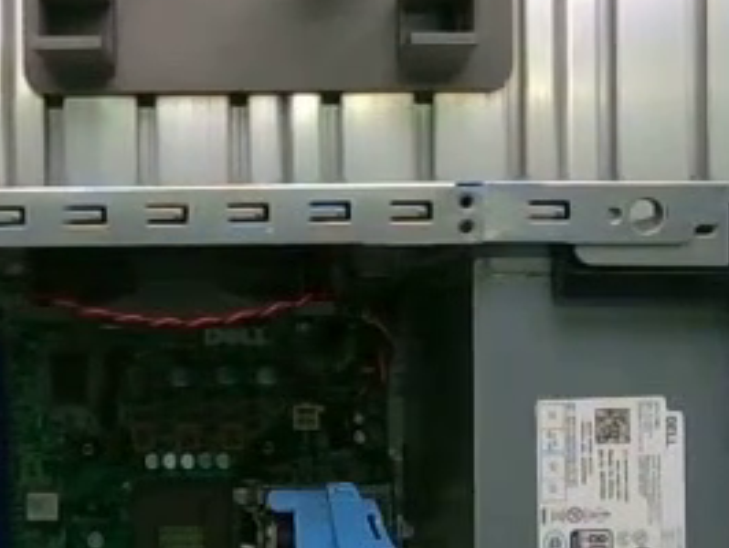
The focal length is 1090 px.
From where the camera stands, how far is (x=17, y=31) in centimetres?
45.6

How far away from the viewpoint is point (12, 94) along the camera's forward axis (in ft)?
1.492

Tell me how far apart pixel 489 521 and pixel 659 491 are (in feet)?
0.162

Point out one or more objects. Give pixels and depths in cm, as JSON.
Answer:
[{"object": "green motherboard", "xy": [108, 527], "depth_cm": 43.7}, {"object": "white sticker", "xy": [618, 527], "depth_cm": 31.4}]

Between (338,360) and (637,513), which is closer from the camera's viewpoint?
(637,513)

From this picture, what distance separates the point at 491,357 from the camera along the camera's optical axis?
0.313m

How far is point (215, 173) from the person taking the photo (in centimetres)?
46.0

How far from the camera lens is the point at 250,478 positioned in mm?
443

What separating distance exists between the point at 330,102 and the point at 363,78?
0.058ft

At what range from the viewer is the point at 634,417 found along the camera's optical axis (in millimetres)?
315

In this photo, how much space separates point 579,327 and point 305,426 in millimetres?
155

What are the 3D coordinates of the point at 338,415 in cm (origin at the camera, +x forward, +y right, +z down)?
(44.7, -1.1, 5.8)

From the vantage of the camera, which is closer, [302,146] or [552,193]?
[552,193]

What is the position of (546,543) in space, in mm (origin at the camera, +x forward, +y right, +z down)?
(312, 52, 77)

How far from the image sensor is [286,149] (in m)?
0.465

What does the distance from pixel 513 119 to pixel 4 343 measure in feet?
0.771

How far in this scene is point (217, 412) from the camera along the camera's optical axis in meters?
0.443

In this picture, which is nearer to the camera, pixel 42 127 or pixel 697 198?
pixel 697 198
